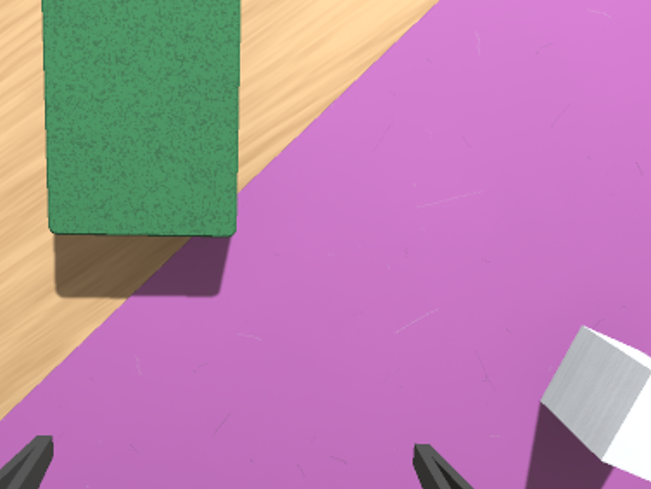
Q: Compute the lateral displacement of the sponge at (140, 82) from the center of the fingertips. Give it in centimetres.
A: Left 3.6 cm
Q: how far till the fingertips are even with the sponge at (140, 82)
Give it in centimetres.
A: About 9.9 cm
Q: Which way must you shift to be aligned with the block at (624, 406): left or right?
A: Right
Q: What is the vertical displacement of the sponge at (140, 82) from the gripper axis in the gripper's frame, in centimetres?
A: Up 8.0 cm
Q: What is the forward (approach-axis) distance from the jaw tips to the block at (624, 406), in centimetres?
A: About 9.3 cm
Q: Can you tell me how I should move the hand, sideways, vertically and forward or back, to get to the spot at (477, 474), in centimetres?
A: Right 11.4 cm; down 10.5 cm; forward 13.3 cm
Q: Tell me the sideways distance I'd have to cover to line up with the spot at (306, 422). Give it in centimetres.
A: Right 3.1 cm
